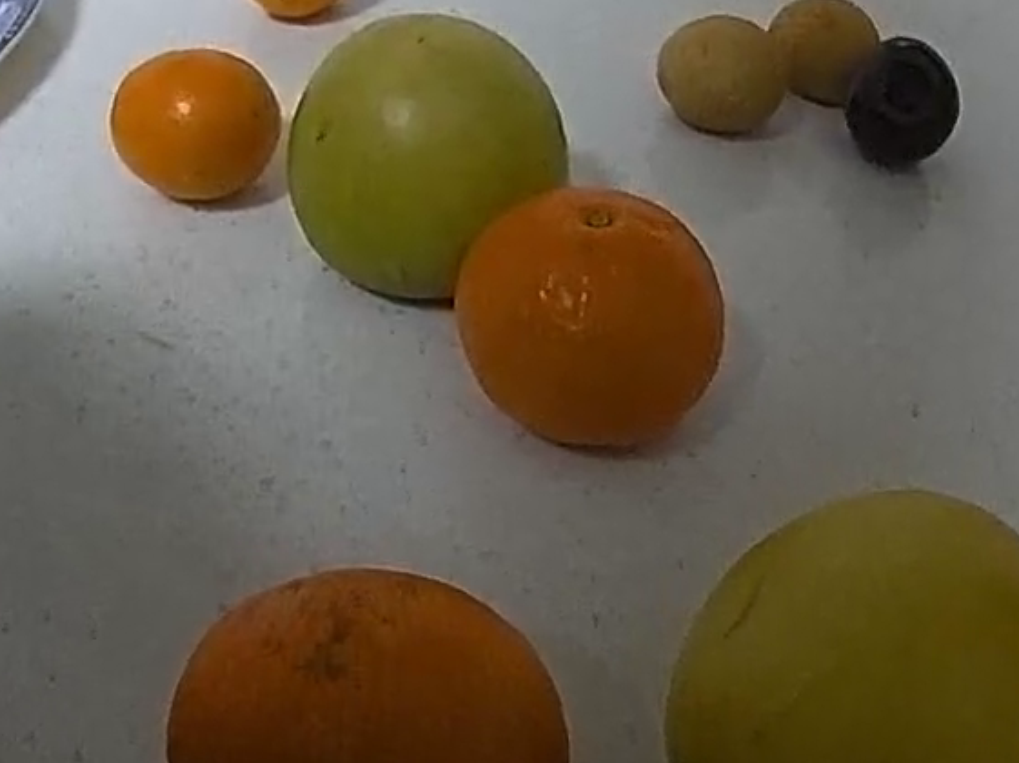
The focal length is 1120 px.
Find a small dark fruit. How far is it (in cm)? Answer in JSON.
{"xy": [901, 102], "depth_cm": 20.5}
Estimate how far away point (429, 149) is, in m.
0.168
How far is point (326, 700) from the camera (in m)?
0.099
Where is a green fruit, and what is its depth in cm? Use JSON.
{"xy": [425, 153], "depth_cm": 16.8}
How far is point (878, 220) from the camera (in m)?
0.207
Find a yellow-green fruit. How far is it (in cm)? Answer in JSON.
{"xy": [889, 716], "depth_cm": 9.1}
